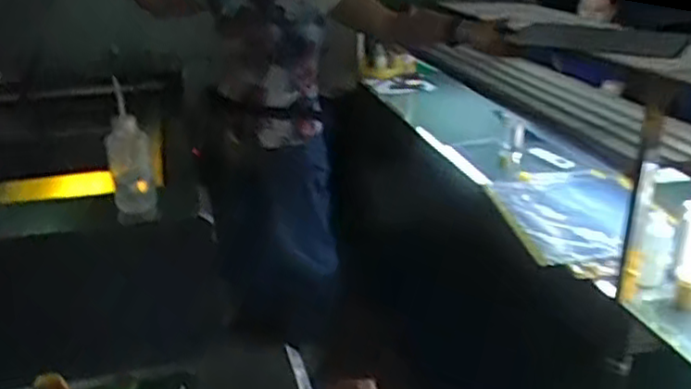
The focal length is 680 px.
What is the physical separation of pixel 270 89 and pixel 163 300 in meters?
0.808

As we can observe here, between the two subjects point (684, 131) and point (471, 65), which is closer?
point (684, 131)

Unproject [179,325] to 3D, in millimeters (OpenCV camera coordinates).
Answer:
(-336, 265, 1364)

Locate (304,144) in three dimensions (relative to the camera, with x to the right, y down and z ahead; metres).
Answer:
(-0.125, -0.151, 2.052)

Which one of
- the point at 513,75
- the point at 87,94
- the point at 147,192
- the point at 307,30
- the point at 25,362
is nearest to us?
the point at 147,192

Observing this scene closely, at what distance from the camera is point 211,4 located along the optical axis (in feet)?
6.461

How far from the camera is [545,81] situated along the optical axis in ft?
7.042

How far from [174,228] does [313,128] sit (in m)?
0.841

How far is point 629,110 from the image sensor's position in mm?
1728

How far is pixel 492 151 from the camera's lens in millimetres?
2610

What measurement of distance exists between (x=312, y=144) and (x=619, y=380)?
3.476 feet

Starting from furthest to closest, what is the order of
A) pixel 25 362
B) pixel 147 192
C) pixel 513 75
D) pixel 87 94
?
pixel 87 94, pixel 513 75, pixel 25 362, pixel 147 192

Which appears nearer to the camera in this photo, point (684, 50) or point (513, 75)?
point (684, 50)

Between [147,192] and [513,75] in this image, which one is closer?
[147,192]

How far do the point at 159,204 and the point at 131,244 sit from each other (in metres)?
0.103

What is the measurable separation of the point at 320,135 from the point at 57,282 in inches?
36.76

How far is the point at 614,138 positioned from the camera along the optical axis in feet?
5.143

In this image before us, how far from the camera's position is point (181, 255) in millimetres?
1284

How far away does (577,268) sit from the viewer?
5.509 feet

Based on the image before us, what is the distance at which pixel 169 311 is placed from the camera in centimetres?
135.3

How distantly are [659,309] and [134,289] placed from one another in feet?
3.662

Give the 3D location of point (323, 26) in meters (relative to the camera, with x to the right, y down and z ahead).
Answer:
(-0.057, -0.442, 1.775)

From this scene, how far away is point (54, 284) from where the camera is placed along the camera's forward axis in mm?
1370
